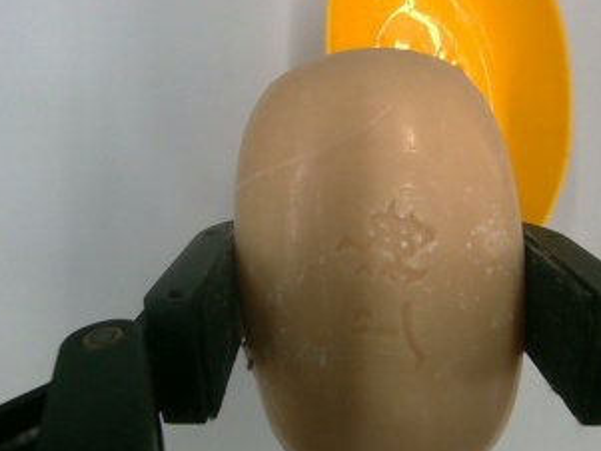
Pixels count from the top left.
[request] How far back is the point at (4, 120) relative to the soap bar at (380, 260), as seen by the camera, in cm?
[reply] It's 12.4 centimeters deeper.
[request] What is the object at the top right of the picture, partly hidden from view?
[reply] It is a glossy yellow-orange object that appears to be a bowl or dish.
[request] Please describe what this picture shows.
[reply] The picture shows a tan, rounded bar that looks like soap held between the dark jaws of a gripper, with a yellow-orange dish behind it on a pale surface.
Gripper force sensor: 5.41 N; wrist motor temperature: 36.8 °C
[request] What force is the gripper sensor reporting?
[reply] 5.41 N
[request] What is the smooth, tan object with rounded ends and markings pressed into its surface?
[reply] It appears to be a bar of soap.
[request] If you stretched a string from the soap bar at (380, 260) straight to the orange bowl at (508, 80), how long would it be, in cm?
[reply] Straight line: 14.6 centimeters.
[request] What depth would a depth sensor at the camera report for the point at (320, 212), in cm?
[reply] Roughly 7.2 centimeters.
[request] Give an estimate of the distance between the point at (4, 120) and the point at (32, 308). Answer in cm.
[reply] Best guess: 8.0 centimeters.
